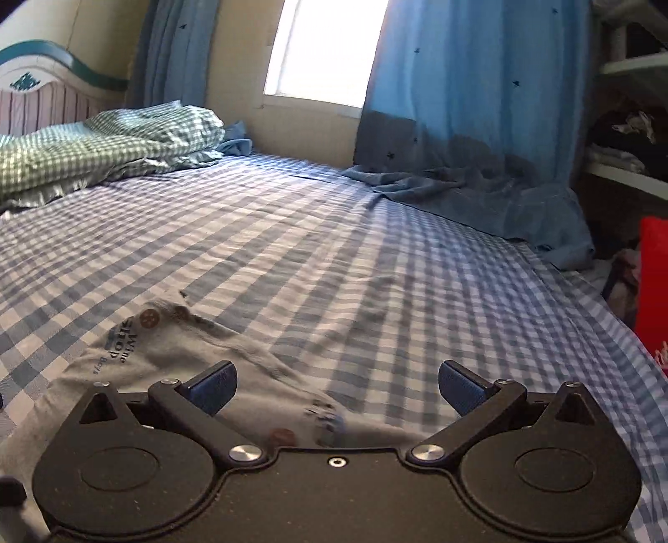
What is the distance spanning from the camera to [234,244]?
42.8 cm

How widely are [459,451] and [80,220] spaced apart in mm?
622

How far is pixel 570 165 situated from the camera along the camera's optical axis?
87.2cm

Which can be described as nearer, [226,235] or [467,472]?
[467,472]

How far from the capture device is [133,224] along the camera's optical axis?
16.91 inches

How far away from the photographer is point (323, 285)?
0.376 meters

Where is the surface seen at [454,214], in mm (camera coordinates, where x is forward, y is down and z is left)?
(888, -224, -352)

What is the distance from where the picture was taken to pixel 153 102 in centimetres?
110.9

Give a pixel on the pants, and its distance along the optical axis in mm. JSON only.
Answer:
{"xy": [166, 355], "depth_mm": 193}

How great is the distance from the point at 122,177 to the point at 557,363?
0.991 meters

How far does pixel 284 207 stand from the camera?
2.012ft

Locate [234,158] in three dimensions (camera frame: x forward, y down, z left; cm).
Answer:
(108.5, -49.7, 40.0)

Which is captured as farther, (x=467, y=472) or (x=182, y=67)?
(x=182, y=67)

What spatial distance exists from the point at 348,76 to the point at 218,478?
146.0cm

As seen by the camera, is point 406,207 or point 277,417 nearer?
point 277,417

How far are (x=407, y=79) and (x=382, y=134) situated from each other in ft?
0.905

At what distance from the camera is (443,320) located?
359 mm

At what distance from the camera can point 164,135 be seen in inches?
28.60
